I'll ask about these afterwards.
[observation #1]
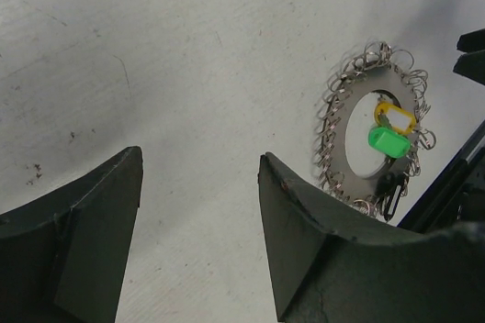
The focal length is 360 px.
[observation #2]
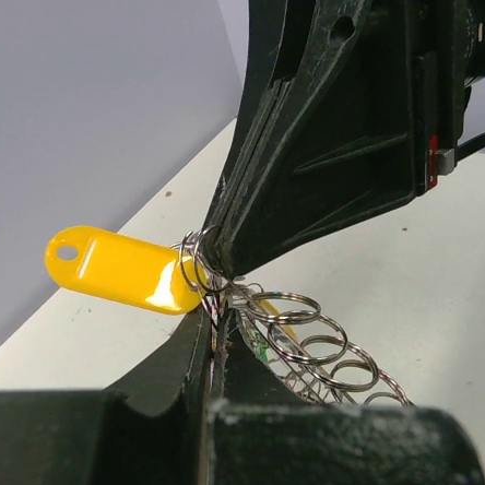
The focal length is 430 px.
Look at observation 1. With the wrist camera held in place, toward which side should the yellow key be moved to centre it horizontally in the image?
left
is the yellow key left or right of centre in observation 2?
left
